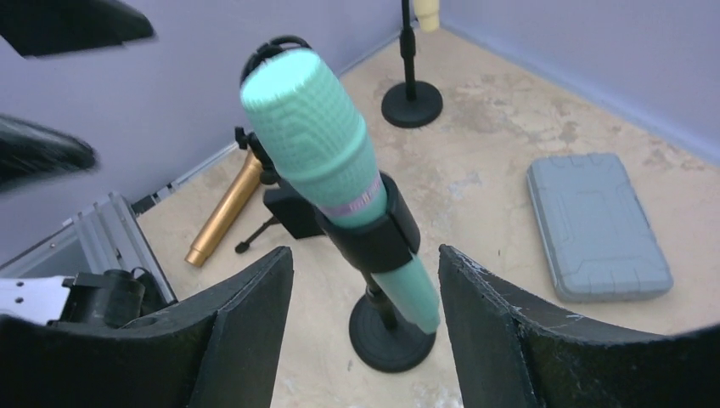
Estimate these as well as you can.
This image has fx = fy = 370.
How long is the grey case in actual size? 19.2 cm.
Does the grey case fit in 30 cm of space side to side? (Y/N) Y.
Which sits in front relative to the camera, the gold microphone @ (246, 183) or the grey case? The grey case.
